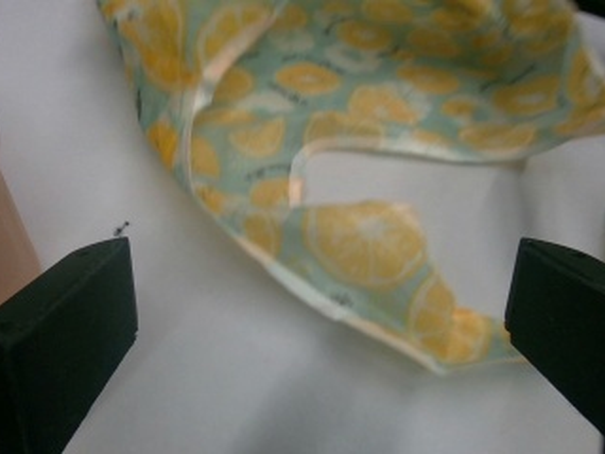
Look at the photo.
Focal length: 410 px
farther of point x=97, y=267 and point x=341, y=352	point x=341, y=352
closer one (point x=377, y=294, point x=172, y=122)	point x=377, y=294
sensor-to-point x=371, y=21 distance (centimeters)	34.9
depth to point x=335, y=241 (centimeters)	17.4
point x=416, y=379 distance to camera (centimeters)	17.4
